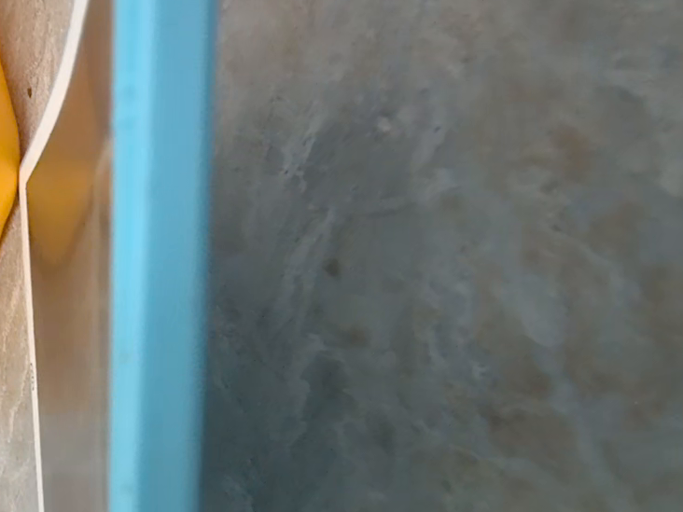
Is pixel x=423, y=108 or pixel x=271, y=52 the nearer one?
I'd say pixel x=423, y=108.

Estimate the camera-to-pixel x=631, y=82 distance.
Around 12.9 cm.

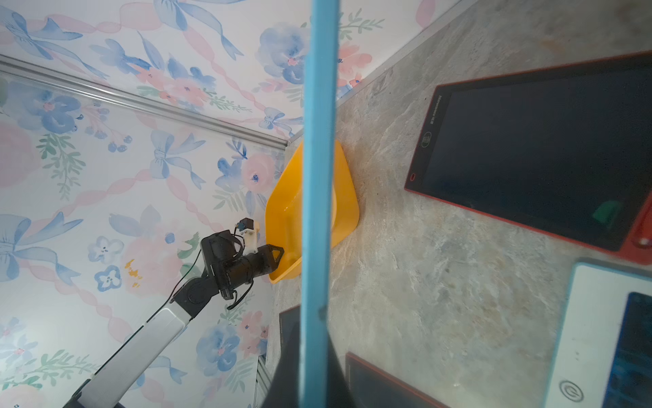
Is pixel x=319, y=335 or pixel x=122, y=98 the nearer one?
I'd say pixel x=319, y=335.

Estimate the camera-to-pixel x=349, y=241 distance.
Around 47.1 cm.

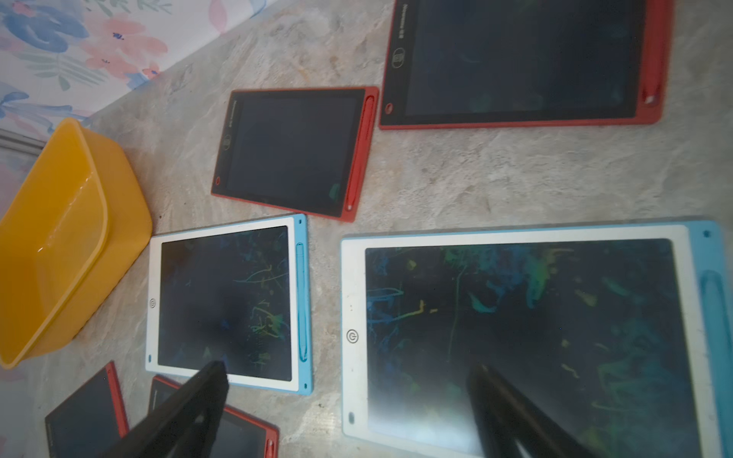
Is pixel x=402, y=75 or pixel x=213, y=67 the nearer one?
I'd say pixel x=402, y=75.

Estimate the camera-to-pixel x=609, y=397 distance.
Around 19.7 cm.

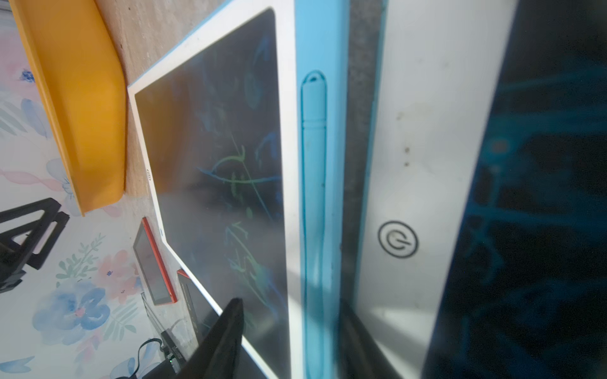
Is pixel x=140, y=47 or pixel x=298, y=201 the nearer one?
I'd say pixel x=298, y=201.

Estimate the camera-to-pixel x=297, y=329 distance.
Around 10.4 cm.

